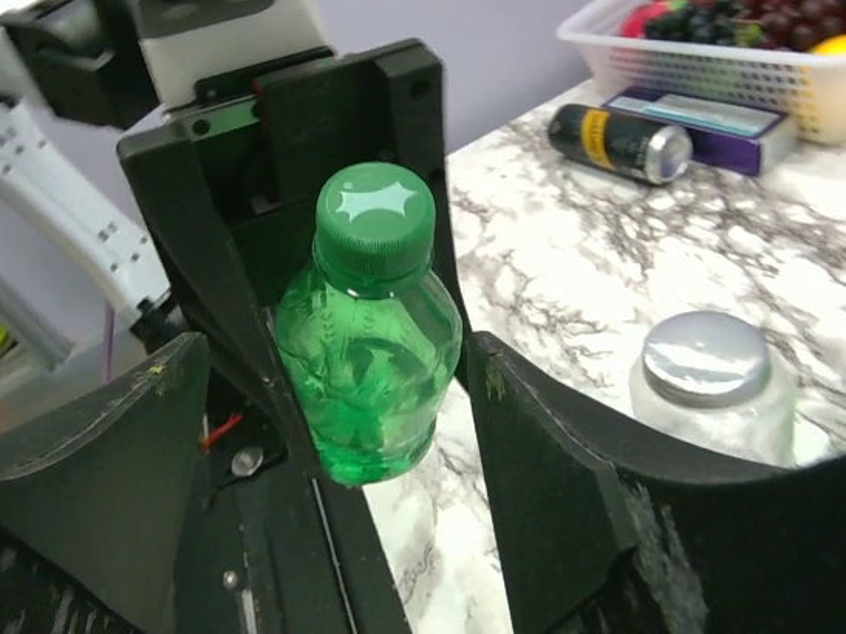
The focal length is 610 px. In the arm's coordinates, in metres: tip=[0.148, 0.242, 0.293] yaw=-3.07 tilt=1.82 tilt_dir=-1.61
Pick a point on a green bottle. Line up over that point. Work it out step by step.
Green bottle: pixel (368, 328)
Going straight down, the gripper lands: below the image
Error right in the image ≈ 0.005 m
Error up in the image ≈ 0.016 m
Image right, in the arm's axes = (cos(yaw), sin(yaw)) = (cos(-3.07), sin(-3.07)) = (-0.997, -0.072)
Image up, in the arm's axes = (-sin(yaw), cos(yaw)) = (0.072, -0.997)
Move = error right × image right + error up × image up = 0.005 × (-0.997, -0.072) + 0.016 × (0.072, -0.997) = (-0.004, -0.016) m
Goal = tip + move = (0.148, 0.242) + (-0.004, -0.016) = (0.144, 0.226) m
Distance to move = √((-0.004)² + (-0.016)²) = 0.016 m
Lined up already (within 0.02 m)? 0.016 < 0.02, so yes
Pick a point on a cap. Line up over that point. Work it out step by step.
Cap: pixel (376, 209)
Going straight down, the gripper lands: below the image
Error right in the image ≈ 0.020 m
Error up in the image ≈ 0.018 m
Image right, in the arm's axes = (cos(yaw), sin(yaw)) = (cos(-3.07), sin(-3.07)) = (-0.997, -0.072)
Image up, in the arm's axes = (-sin(yaw), cos(yaw)) = (0.072, -0.997)
Move = error right × image right + error up × image up = 0.020 × (-0.997, -0.072) + 0.018 × (0.072, -0.997) = (-0.019, -0.019) m
Goal = tip + move = (0.148, 0.242) + (-0.019, -0.019) = (0.129, 0.223) m
Distance to move = √((-0.019)² + (-0.019)²) = 0.027 m
Lined up already (within 0.02 m)? 0.027 ≥ 0.02, so no
